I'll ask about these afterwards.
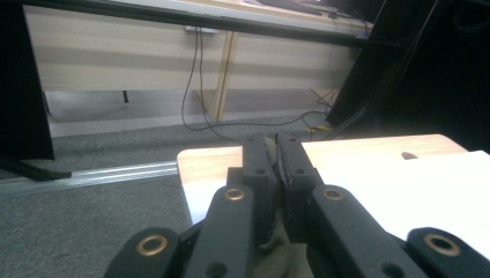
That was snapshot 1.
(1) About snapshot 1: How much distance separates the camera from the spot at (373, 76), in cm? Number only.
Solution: 151.2
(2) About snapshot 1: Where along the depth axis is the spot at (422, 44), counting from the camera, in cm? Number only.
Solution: 140.4
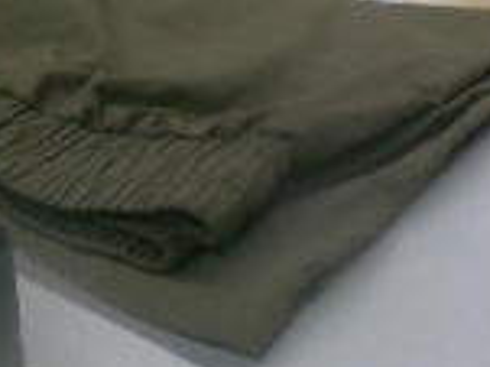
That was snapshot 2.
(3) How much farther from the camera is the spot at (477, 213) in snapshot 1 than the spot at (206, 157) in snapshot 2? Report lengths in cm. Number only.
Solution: 21.3
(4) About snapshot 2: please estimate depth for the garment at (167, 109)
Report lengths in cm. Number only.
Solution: 28.6
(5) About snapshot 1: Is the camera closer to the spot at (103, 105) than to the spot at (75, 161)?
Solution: no
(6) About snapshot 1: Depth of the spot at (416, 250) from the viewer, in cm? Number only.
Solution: 5.4
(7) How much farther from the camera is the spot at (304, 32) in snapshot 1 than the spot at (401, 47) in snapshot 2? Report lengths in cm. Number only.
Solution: 75.9
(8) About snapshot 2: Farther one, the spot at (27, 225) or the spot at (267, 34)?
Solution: spot at (267, 34)
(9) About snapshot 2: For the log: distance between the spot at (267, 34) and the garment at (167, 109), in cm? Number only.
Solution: 9.3
